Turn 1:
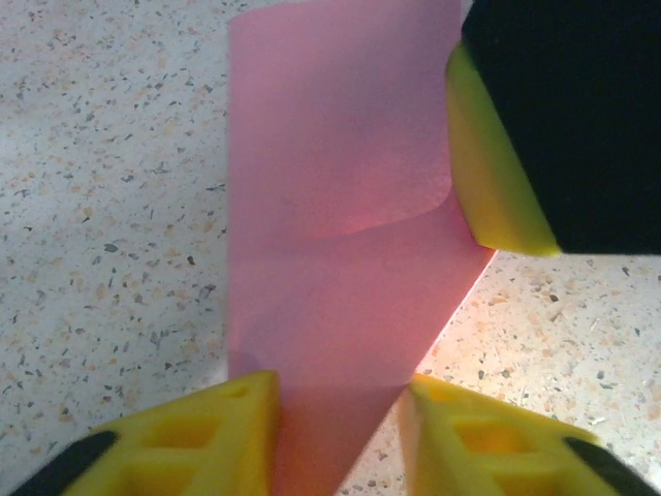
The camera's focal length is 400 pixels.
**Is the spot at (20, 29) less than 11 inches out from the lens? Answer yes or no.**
Yes

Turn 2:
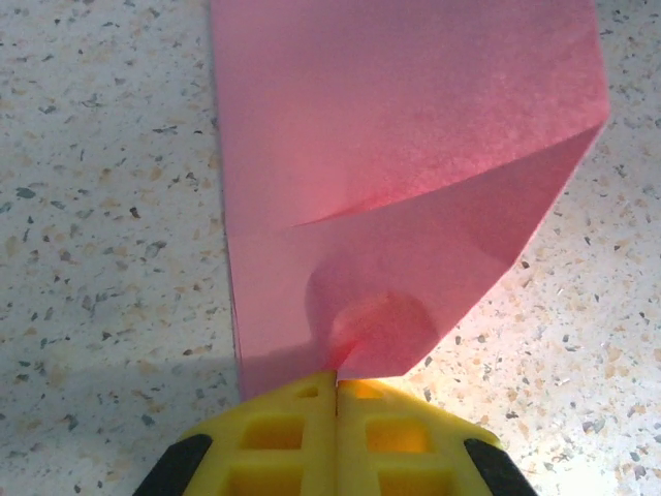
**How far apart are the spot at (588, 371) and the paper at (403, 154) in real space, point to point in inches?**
3.1 inches

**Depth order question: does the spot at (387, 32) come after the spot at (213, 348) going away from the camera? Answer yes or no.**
Yes

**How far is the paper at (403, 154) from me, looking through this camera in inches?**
4.7 inches

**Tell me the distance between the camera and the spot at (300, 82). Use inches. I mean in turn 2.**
4.8 inches

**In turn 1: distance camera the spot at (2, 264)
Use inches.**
5.4 inches

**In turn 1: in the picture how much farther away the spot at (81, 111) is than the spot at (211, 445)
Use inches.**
3.7 inches

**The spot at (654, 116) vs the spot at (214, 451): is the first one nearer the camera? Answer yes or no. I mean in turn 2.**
No

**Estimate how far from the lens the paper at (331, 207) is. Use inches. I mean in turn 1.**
4.9 inches

